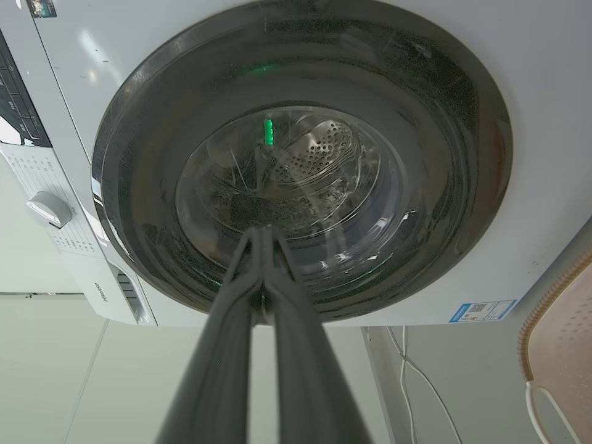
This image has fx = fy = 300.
(1) Is the distance from the camera to pixel (313,94) smaller than the distance from the camera to pixel (19,129)? Yes or no?
Solution: Yes.
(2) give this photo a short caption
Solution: a dark gripper in front of a white front-loading washing machine with its round door shut.
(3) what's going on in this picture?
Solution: it's a tilted close-up of a white washing machine with a round glass door, with a gripper pointing at it and part of a pinkish basket off to the right.
(4) the depth at the basket near (581,320)?
Solution: 0.438 m.
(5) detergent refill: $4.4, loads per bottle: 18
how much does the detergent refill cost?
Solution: the detergent refill costs $4.4.
